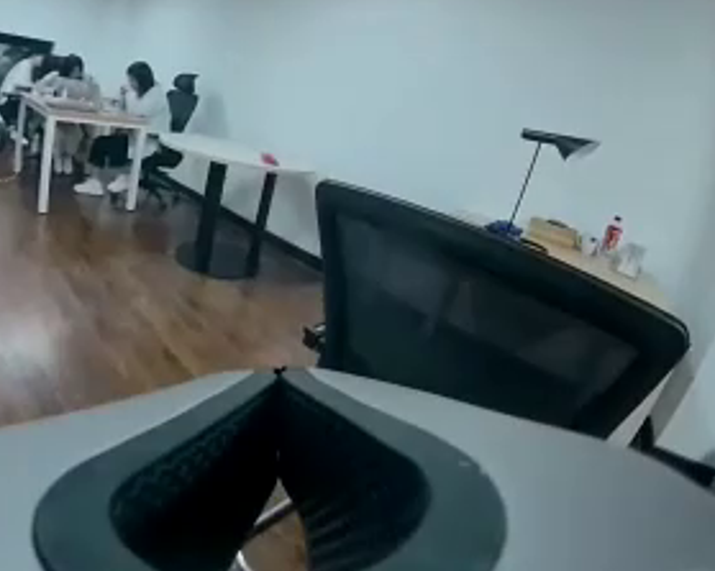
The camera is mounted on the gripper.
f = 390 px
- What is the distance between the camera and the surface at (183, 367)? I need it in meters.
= 1.471
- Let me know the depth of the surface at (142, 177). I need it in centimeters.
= 310.9
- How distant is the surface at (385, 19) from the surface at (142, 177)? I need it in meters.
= 2.556
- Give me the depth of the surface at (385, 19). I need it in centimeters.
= 208.2
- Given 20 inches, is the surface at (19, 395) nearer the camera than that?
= no
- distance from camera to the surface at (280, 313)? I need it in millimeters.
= 2122
